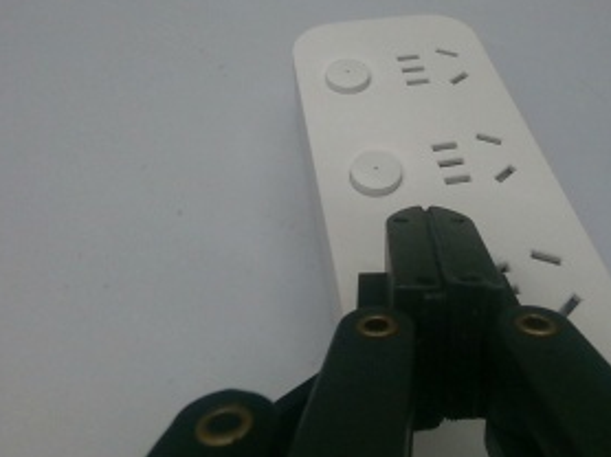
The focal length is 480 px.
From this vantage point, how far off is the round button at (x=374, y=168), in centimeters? 13.2
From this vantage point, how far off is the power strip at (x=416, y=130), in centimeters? 14.3
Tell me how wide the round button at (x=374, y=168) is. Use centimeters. 1.4
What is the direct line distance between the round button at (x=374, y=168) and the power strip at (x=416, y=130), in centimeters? 2.1
